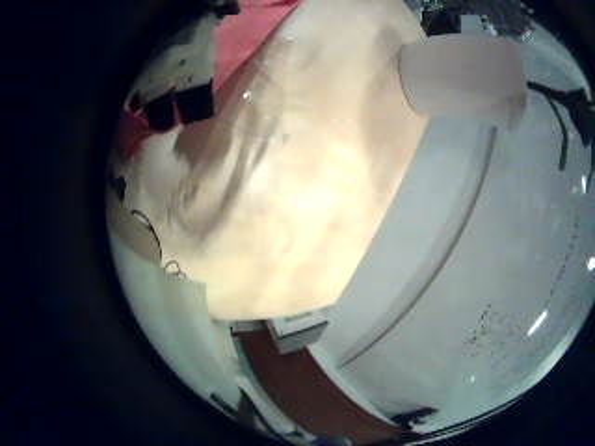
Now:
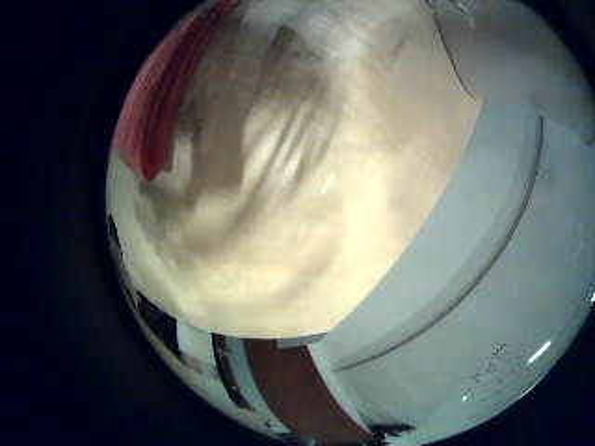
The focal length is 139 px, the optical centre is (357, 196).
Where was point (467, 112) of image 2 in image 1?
[416, 125]
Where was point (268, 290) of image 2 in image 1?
[303, 243]
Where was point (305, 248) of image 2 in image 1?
[330, 206]
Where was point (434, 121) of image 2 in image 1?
[393, 135]
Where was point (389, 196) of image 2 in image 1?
[371, 176]
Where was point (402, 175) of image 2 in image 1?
[377, 165]
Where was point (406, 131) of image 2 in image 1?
[378, 142]
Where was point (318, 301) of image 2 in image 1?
[331, 257]
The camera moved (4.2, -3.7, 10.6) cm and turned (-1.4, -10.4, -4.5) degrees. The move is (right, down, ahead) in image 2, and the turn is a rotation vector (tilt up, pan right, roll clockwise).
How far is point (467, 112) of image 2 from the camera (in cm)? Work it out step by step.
In image 1: (416, 125)
Lens distortion: too large to triangulate
Depth ≈ 14.3 cm
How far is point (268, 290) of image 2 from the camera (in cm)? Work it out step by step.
In image 1: (303, 243)
Lens distortion: too large to triangulate
Depth ≈ 11.5 cm
